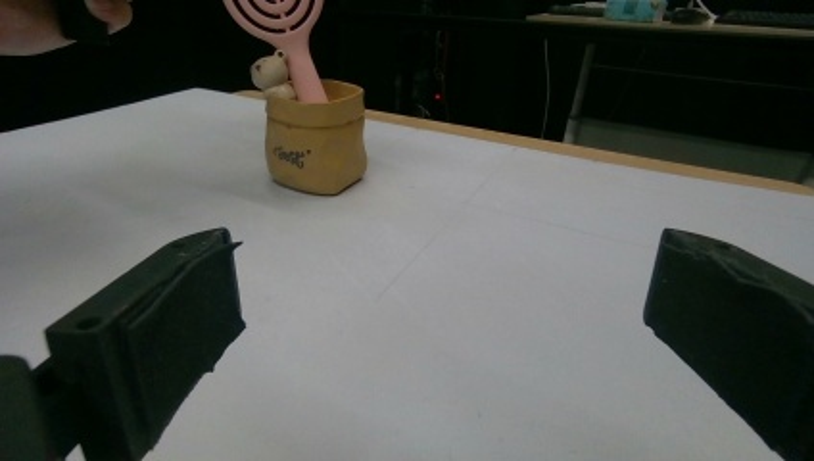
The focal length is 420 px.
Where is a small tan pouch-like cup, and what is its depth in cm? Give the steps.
Pixel: (315, 139)
Edge pixels: (265, 138), (361, 138)
Apparent size = 361 - 265 = 96 px
Real size ~ 7.7 cm
Distance from the camera = focal length * real size / apparent size = 420 * 7.7 / 96 = 33.7 cm
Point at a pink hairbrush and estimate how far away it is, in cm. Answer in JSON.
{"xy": [279, 20], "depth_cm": 30.3}
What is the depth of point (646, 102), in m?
1.479
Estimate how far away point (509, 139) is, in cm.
50.7
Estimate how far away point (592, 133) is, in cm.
160.8
